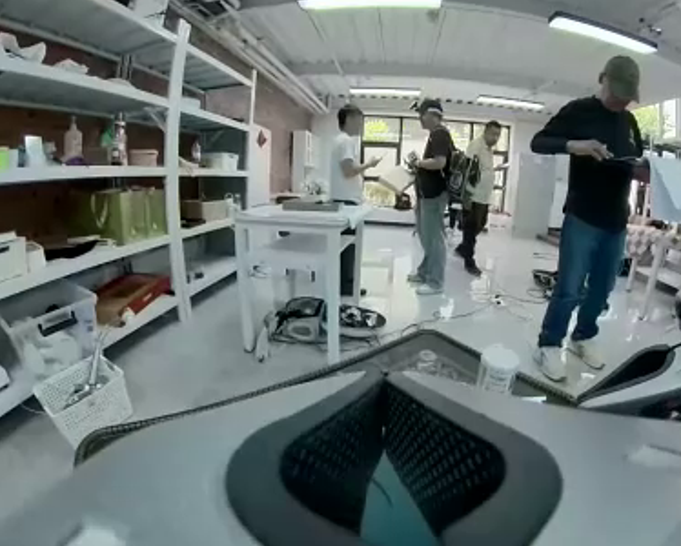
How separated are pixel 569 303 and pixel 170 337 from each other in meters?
2.434

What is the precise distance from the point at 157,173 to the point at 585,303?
9.184 feet

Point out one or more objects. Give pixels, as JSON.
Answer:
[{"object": "thin teal strip", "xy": [399, 545]}]

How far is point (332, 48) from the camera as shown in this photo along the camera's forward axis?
3.112 m

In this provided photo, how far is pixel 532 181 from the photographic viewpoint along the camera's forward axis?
4618 mm

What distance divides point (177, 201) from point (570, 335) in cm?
284.7

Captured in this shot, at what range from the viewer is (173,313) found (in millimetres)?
1930

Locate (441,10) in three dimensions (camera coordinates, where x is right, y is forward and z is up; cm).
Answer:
(96.4, 194.4, 268.7)

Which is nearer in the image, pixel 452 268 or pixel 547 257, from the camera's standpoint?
pixel 452 268

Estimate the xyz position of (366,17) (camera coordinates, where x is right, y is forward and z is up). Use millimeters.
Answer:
(210, 2294, 2831)

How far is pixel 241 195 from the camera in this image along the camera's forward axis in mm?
2547

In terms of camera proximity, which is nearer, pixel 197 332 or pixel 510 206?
pixel 197 332

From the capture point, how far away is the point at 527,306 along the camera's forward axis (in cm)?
207.5

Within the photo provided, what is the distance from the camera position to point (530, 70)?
2.764 metres

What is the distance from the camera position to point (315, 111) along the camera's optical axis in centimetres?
496.1

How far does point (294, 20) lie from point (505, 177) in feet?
16.036

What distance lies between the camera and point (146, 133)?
6.082 ft
